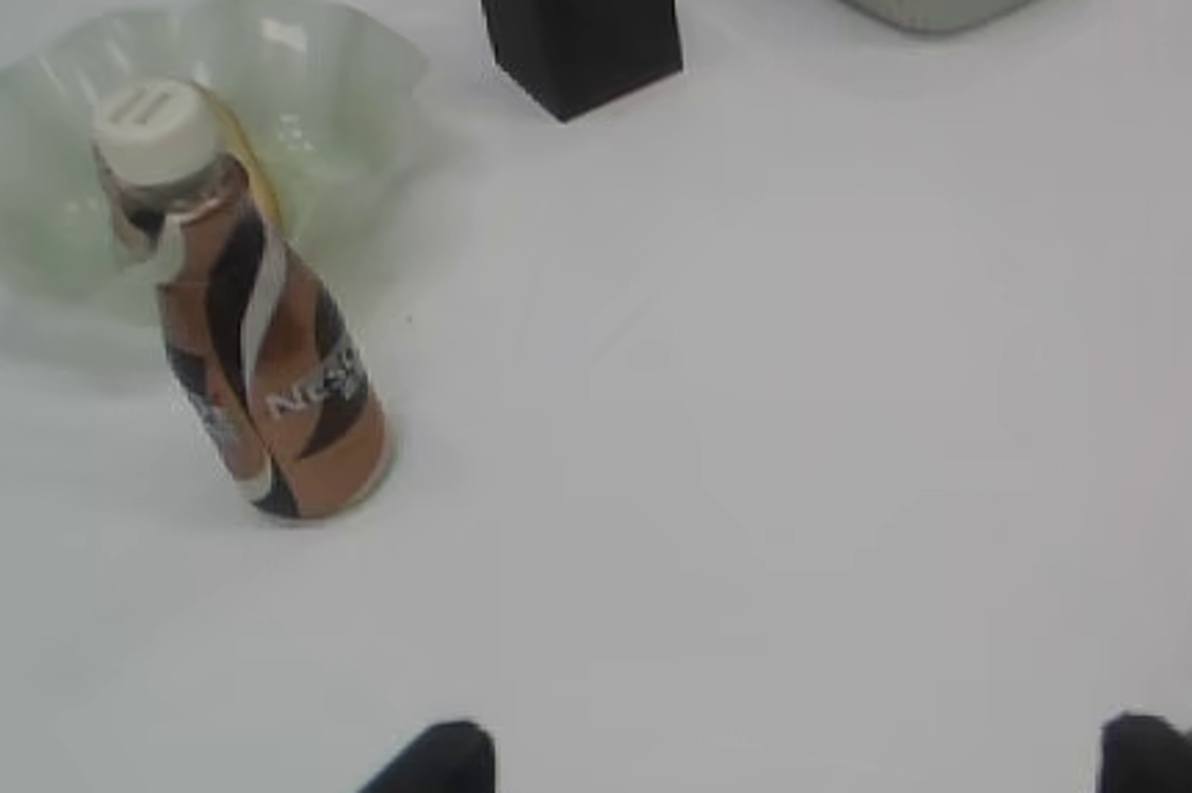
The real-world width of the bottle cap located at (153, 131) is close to 3.2 cm.
